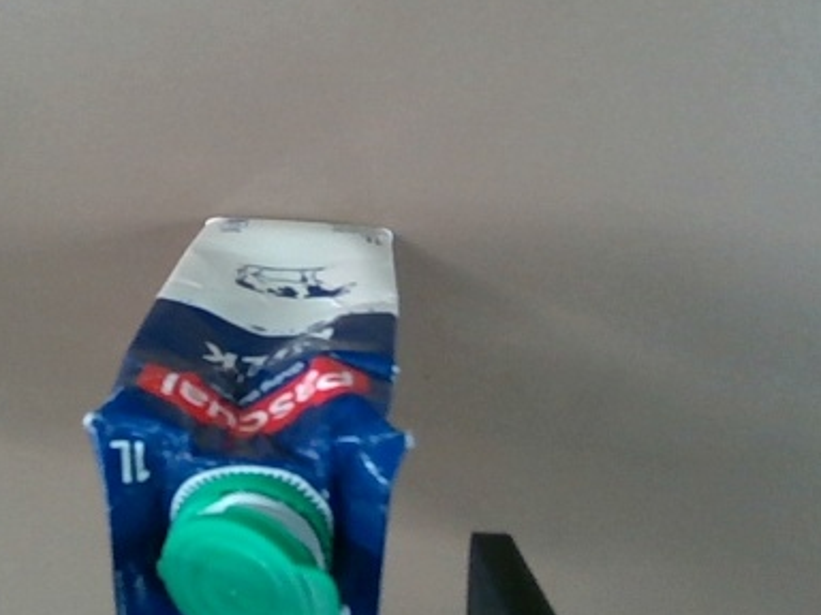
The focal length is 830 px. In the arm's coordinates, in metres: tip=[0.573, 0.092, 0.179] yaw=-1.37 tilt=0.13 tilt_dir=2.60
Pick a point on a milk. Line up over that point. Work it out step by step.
Milk: pixel (251, 443)
Going straight down, the gripper lands at: (233, 551)
Gap right in the image ≈ 0.003 m
Gap up in the image ≈ 0.022 m
Image right, in the arm's axes = (cos(yaw), sin(yaw)) = (cos(-1.37), sin(-1.37)) = (0.199, -0.980)
Image up, in the arm's axes = (-sin(yaw), cos(yaw)) = (0.980, 0.199)
Move = gap right × image right + gap up × image up = 0.003 × (0.199, -0.980) + 0.022 × (0.980, 0.199) = (0.022, 0.001) m
Target = tip + move = (0.573, 0.092) + (0.022, 0.001) = (0.595, 0.093) m
Length of the move = √(0.022² + 0.001²) = 0.022 m
Lined up already (within 0.02 m)? 0.022 ≥ 0.02, so no
